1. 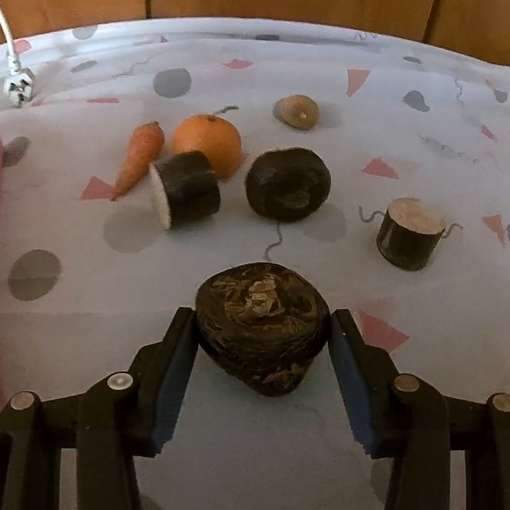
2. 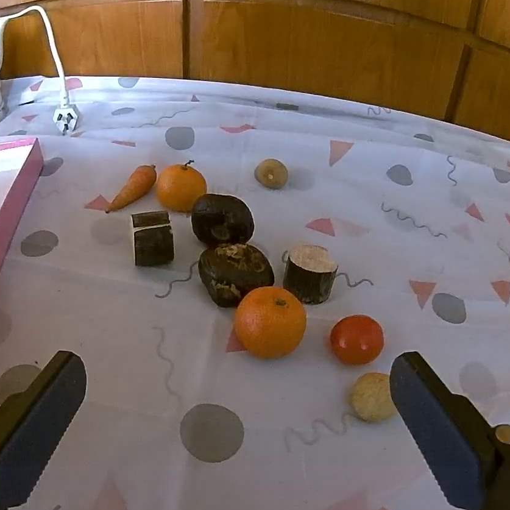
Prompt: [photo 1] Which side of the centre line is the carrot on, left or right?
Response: left

